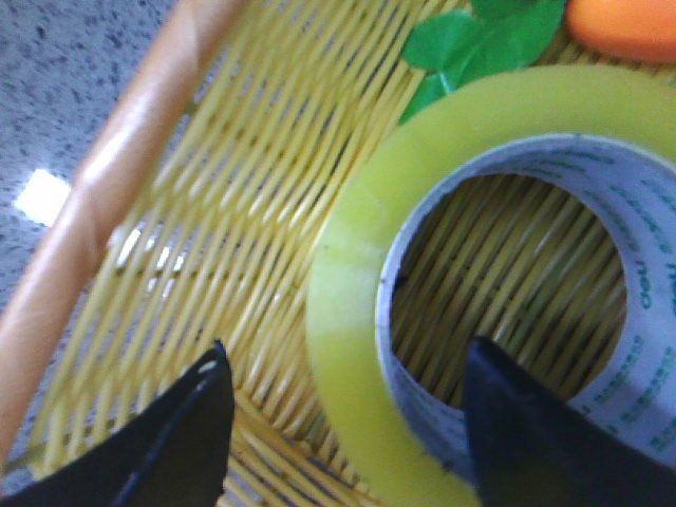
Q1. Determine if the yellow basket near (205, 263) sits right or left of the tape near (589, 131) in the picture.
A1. Left

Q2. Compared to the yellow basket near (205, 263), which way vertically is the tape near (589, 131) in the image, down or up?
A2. Up

